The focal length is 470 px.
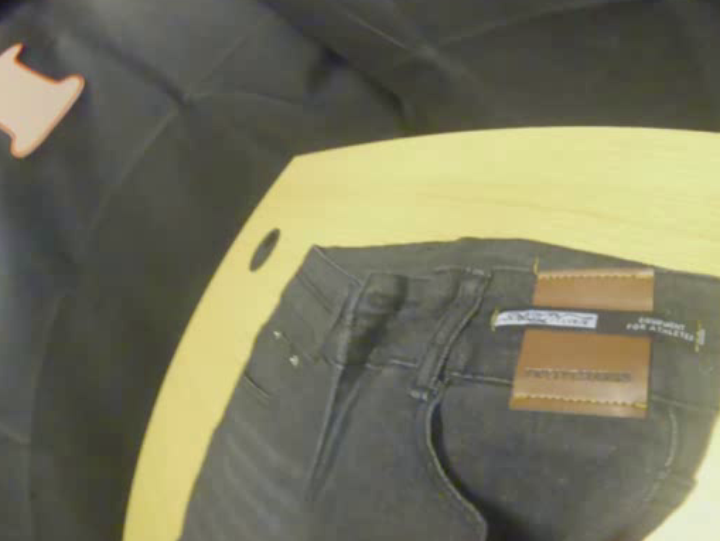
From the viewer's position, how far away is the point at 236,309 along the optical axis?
51.9 centimetres

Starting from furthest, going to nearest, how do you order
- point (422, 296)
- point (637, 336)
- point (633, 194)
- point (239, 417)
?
point (239, 417) → point (422, 296) → point (633, 194) → point (637, 336)

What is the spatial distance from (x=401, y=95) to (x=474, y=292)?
66.1 centimetres

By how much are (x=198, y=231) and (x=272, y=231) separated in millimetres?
338

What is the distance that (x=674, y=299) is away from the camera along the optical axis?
0.476ft

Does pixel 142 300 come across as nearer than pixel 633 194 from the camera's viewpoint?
No

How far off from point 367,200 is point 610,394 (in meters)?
0.30

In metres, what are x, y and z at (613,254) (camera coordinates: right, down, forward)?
(0.112, -0.012, 0.183)

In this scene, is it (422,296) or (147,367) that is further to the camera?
(147,367)

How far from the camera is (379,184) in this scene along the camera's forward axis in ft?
1.32

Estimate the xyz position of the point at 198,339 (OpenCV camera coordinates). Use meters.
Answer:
(-0.228, 0.091, 0.600)

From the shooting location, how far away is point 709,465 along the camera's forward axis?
0.10m

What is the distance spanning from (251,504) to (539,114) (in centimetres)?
63.1

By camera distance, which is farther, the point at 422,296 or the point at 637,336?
the point at 422,296

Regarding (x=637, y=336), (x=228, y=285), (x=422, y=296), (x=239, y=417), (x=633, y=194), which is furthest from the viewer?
(x=228, y=285)

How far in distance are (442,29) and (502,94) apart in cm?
14.8

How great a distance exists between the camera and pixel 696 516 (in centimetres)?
9.7

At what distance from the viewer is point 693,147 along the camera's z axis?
0.18 metres

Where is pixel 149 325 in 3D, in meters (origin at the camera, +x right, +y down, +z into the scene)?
(-0.408, 0.085, 0.796)

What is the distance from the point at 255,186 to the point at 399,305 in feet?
2.26

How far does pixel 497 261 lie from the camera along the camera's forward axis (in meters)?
0.23

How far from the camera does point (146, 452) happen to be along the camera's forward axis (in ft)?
2.09

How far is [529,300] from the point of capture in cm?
19.3
